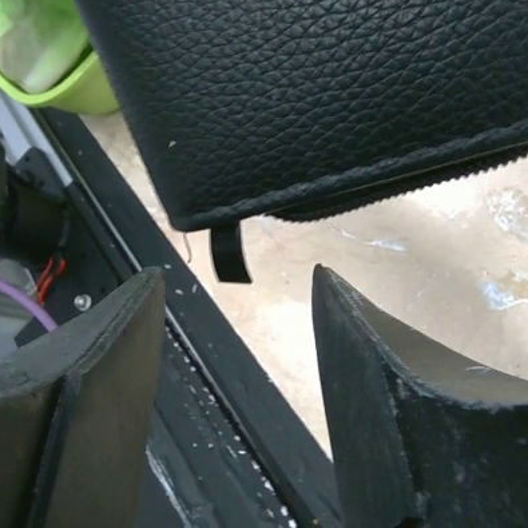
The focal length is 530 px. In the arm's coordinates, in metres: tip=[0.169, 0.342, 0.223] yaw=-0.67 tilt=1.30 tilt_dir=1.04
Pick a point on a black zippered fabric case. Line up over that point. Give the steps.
Black zippered fabric case: at (320, 52)
Spot straight below the gripper: (397, 359)
Gap right in the image ~ 0.047 m (as if seen from straight overhead; perspective puts the point's pixel left of the landing spot)
Gap up in the image ~ 0.019 m
Image right, in the arm's axes = (cos(yaw), sin(yaw)) = (cos(-0.67), sin(-0.67)) = (0.784, -0.621)
Image up, in the arm's axes = (-sin(yaw), cos(yaw)) = (0.621, 0.784)
Move = gap right * image right + gap up * image up = 0.047 * (0.784, -0.621) + 0.019 * (0.621, 0.784) = (0.049, -0.014) m
Target = tip + move = (0.169, 0.342) + (0.049, -0.014) = (0.218, 0.328) m
Length of the move = sqrt(0.049**2 + (-0.014)**2) = 0.051 m
Lined up before the move (within 0.02 m)? 0.051 >= 0.02, so no
